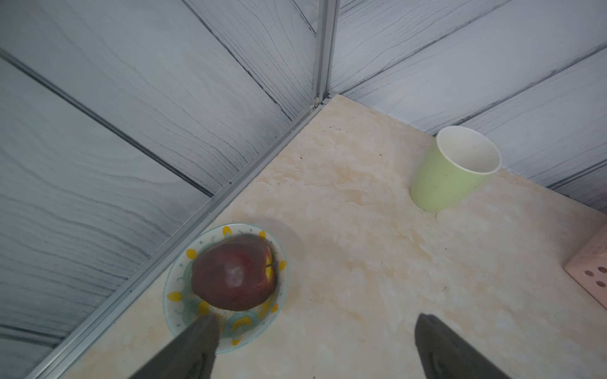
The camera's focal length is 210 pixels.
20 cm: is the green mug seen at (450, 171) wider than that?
No
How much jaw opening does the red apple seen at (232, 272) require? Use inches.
3.0 in, roughly.
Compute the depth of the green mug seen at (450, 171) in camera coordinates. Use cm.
I'd estimate 25.1 cm.
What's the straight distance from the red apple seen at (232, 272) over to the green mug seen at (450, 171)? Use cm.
26.2 cm or so.
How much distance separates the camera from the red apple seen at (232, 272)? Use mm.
Around 194 mm.
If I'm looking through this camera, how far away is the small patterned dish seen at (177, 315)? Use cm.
Close to 19.7 cm.
